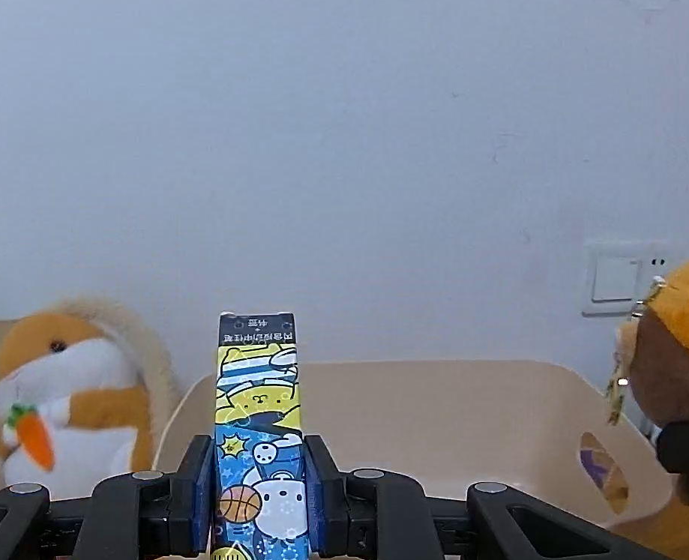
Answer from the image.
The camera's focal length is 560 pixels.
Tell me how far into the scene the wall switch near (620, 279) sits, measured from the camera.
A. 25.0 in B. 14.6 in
A

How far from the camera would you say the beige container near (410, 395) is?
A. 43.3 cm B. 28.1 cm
A

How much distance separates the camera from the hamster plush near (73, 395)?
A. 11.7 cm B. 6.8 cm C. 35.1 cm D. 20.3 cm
C

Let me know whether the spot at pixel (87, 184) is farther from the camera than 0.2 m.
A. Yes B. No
A

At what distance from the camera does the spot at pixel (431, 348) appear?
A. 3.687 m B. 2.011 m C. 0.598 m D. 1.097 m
C

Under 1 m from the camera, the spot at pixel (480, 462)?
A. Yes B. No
A

